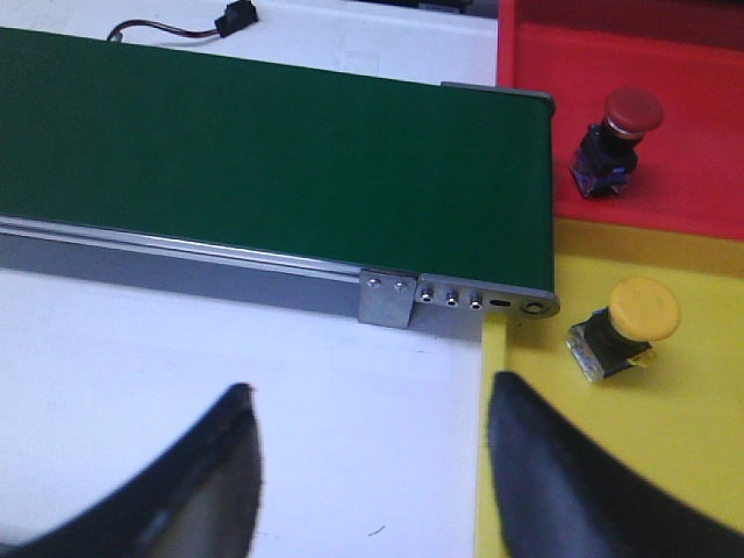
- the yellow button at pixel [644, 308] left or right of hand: right
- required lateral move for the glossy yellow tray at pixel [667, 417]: right
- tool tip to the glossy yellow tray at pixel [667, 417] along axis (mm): 207
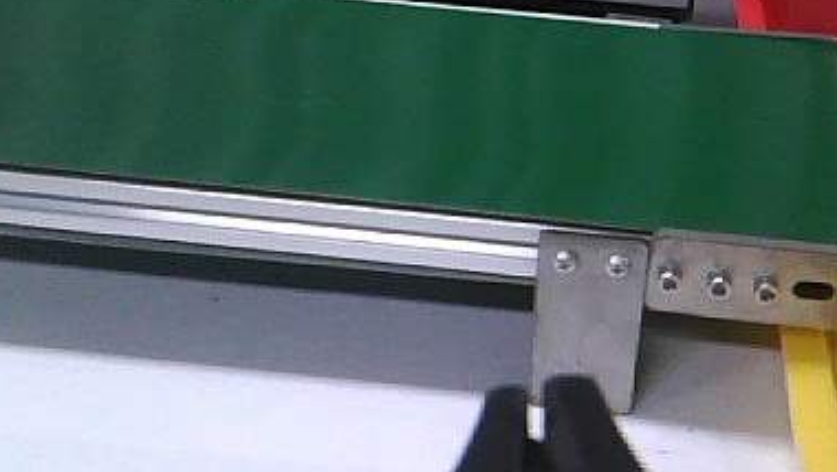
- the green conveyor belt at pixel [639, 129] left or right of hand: right
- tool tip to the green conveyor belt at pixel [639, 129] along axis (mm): 259
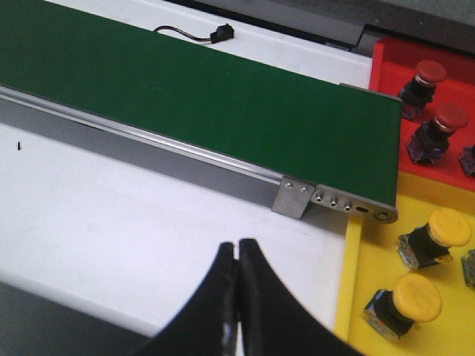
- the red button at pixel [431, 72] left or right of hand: right
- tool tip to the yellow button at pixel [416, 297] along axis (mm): 140
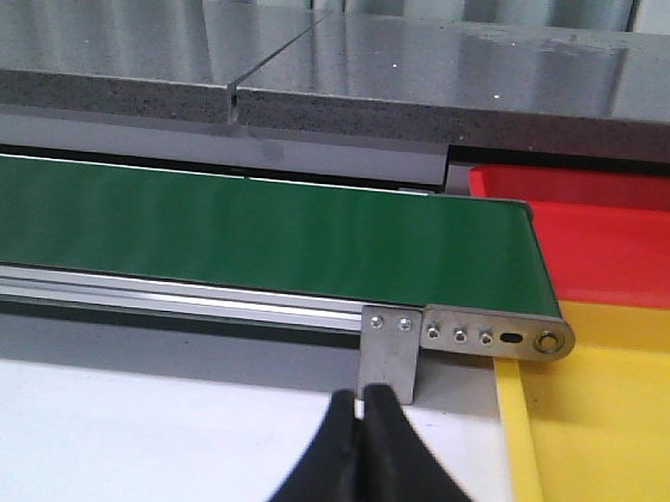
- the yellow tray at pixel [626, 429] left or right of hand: right
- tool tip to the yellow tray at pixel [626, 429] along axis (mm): 191
